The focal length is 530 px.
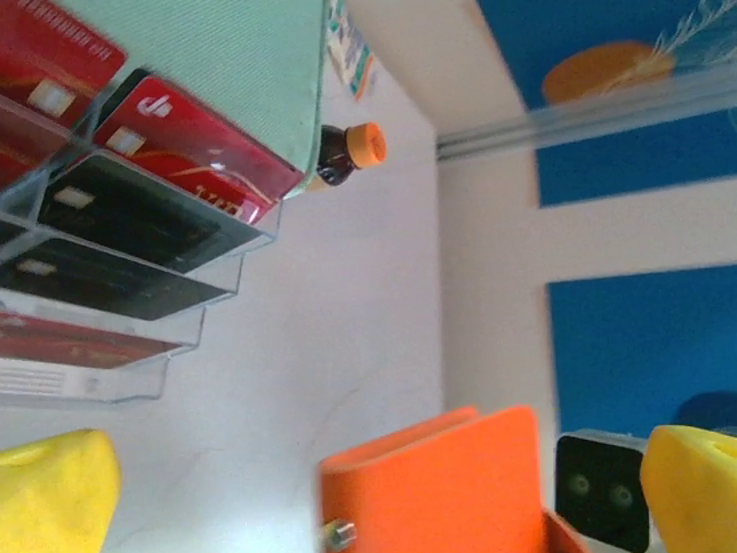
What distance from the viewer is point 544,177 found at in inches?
30.25

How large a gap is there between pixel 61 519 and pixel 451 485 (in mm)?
87

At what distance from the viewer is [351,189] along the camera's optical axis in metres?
0.523

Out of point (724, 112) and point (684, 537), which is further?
point (724, 112)

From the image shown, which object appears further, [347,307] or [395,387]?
[395,387]

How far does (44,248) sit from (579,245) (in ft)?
2.221

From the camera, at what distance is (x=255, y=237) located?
0.797 ft

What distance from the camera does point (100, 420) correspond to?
0.264 metres

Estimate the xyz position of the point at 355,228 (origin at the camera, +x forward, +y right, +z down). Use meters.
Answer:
(0.523, -0.013, -0.048)

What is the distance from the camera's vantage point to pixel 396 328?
0.581 metres

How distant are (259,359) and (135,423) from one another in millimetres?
107

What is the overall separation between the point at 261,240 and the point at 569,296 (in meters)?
0.569

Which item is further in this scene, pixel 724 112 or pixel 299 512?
pixel 724 112

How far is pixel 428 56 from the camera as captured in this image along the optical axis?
0.644 meters

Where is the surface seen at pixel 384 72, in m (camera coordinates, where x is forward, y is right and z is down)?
(0.633, 0.020, -0.250)

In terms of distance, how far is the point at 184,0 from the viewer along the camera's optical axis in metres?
0.229

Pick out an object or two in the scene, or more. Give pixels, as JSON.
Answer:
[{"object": "clear tray", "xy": [76, 381]}]

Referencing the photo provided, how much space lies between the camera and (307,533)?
1.314 feet
